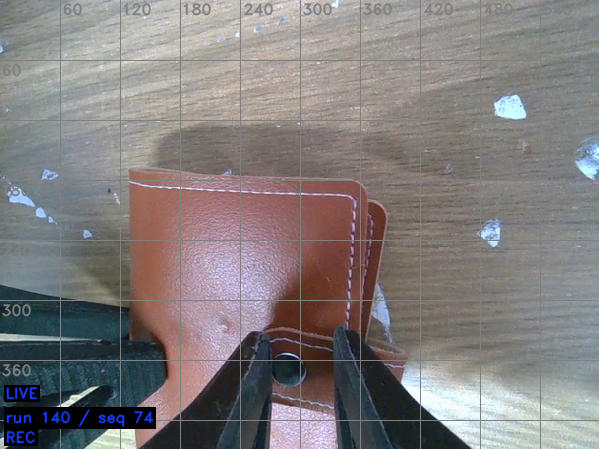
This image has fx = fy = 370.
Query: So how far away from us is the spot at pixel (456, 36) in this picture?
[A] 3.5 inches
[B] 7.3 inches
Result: A
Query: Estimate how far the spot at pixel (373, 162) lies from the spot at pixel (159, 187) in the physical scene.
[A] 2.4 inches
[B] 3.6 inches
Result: A
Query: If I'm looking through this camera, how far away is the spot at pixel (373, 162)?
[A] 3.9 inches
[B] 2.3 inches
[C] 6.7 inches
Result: A
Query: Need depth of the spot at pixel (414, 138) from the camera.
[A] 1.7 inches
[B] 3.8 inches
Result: B
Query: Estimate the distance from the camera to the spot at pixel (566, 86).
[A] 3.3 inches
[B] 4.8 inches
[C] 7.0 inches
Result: A
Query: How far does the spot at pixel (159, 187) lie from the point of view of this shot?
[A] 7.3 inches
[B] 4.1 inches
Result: B
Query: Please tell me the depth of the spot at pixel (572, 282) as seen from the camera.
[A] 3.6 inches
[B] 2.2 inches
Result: A
